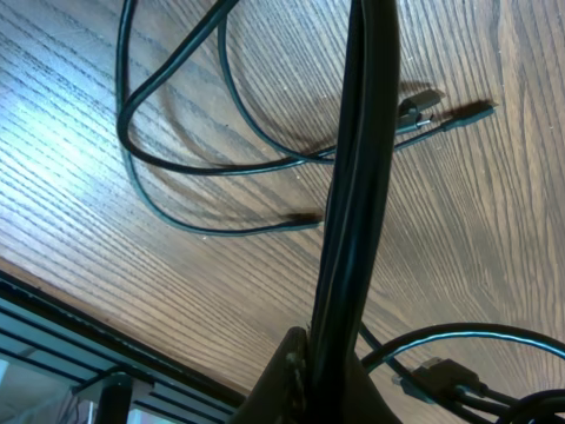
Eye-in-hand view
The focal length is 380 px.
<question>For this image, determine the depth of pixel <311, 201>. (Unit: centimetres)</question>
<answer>about 27.9 centimetres</answer>
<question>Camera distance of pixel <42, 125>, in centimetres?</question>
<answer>about 22.4 centimetres</answer>
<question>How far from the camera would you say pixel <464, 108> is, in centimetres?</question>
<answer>about 24.5 centimetres</answer>
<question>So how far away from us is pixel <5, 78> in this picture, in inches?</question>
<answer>about 8.2 inches</answer>
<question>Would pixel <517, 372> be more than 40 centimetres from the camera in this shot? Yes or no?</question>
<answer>yes</answer>
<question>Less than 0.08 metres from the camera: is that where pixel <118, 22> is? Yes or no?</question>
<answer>no</answer>
